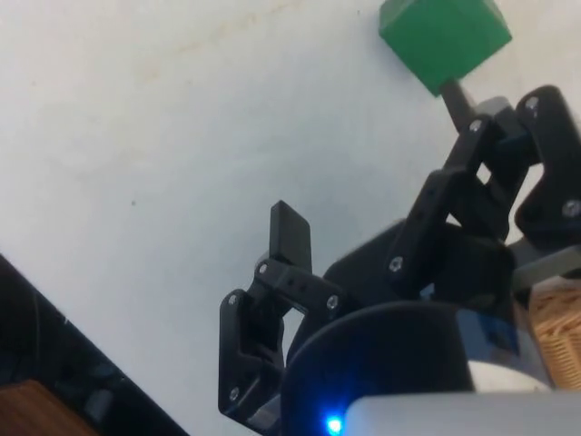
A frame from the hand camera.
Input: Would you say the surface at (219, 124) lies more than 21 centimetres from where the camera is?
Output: Yes
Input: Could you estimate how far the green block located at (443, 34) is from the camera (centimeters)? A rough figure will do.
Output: Roughly 28 centimetres from the viewpoint.
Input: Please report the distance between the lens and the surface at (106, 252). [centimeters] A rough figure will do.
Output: Estimated at 50 centimetres.
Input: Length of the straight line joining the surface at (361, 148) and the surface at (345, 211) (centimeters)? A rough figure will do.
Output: I get 6 centimetres.
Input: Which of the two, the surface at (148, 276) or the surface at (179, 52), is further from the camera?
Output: The surface at (148, 276), I'd say.
